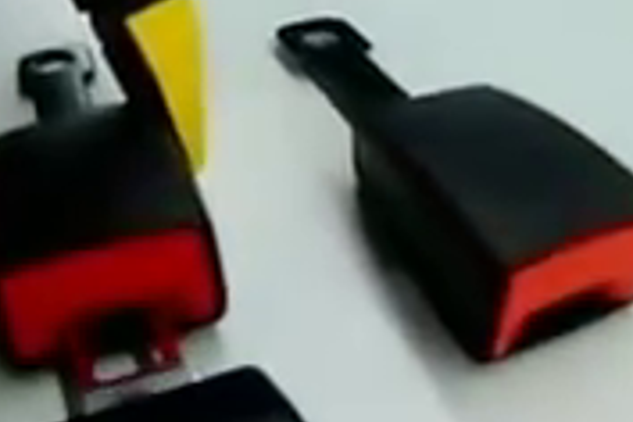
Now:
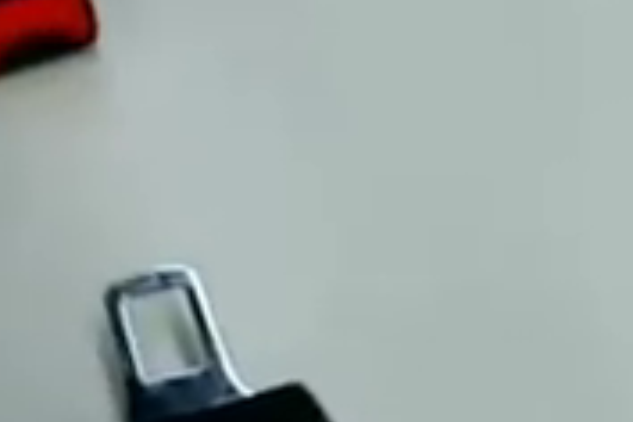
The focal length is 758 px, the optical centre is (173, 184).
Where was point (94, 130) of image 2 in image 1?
out of view
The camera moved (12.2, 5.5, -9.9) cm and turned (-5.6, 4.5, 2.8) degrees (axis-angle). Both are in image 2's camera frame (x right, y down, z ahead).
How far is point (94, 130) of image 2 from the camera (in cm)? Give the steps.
Match in image 1: out of view, so can't triangulate
Depth by eye ≈ 22.9 cm
